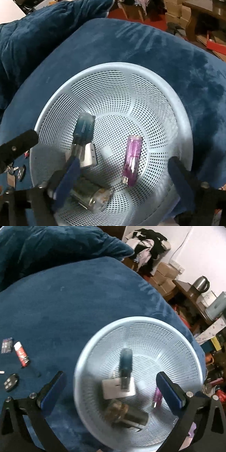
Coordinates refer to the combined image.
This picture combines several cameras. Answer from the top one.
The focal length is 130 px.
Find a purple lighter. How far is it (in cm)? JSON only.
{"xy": [132, 160], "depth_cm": 19.0}
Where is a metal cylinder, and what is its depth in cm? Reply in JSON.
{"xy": [90, 197], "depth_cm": 15.8}
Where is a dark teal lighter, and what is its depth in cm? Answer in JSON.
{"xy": [84, 128], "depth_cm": 22.4}
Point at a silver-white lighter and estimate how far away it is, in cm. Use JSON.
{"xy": [88, 155], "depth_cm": 21.3}
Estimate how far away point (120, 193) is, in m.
0.186
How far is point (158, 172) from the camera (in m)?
0.171
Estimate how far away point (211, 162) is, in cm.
15.5
